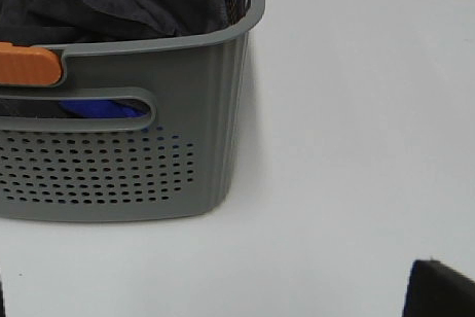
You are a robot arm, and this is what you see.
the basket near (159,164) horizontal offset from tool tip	Left by 3.0 cm.
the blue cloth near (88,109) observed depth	44.1 cm.
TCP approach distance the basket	25.0 cm.
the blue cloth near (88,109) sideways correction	Left by 9.6 cm.
